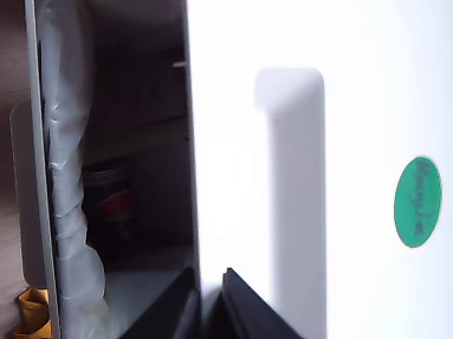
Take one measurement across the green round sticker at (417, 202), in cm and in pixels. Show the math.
Real size ≈ 3.6 cm
Edge pixels: (411, 247), (424, 157)
Apparent size = √((424 − 411)² + (247 − 157)²) = 91 px
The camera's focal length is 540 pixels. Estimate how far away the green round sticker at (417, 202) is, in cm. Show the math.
Depth = focal length × real size ÷ apparent size = 540 × 3.6 ÷ 91 = 21.4 cm
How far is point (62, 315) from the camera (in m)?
0.255
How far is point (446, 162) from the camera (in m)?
0.224
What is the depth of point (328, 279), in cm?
17.8
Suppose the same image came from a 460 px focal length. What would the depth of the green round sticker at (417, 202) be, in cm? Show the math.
Depth = focal length × real size ÷ apparent size = 460 × 3.6 ÷ 91 = 18.2 cm
